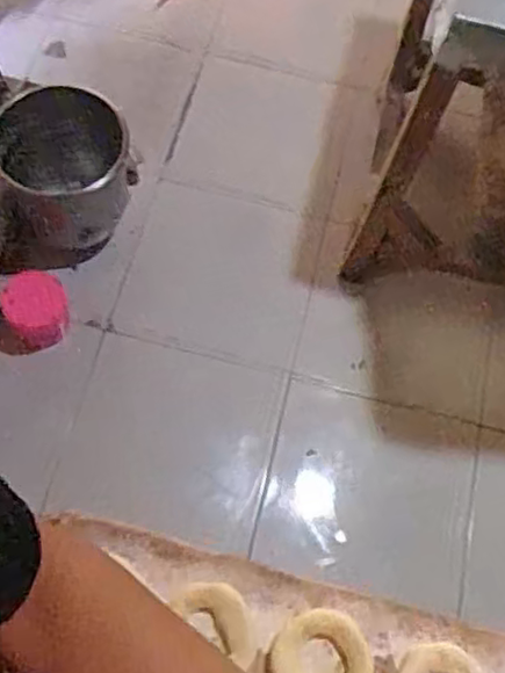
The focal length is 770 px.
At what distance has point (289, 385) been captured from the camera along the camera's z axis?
1.68 metres

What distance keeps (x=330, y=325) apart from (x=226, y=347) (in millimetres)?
230

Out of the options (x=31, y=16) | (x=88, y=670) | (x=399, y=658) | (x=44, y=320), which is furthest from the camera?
(x=31, y=16)

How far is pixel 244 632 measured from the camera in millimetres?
512

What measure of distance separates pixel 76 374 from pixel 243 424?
0.38m

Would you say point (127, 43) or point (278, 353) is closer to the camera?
point (278, 353)

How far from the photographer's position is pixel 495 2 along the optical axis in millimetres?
1130

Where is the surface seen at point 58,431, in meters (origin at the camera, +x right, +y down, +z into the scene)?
(-0.432, 0.210, 1.707)

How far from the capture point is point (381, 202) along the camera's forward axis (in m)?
1.67

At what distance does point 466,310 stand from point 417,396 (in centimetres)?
20.9

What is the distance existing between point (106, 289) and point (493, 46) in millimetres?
933

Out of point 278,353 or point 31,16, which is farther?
point 31,16

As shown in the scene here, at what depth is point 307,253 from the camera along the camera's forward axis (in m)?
1.75

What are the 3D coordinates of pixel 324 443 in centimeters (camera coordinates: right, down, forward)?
(15.3, 22.9, 166.0)

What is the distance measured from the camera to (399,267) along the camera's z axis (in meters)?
1.66

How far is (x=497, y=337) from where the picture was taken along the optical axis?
5.502 feet

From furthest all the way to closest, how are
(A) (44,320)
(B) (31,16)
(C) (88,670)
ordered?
(B) (31,16) > (A) (44,320) > (C) (88,670)

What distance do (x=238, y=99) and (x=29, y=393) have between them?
88.4 centimetres

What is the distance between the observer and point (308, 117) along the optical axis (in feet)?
6.13

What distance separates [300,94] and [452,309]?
0.67 meters

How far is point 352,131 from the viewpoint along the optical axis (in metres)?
1.82

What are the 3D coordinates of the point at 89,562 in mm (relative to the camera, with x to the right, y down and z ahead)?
(-91, 126, 431)
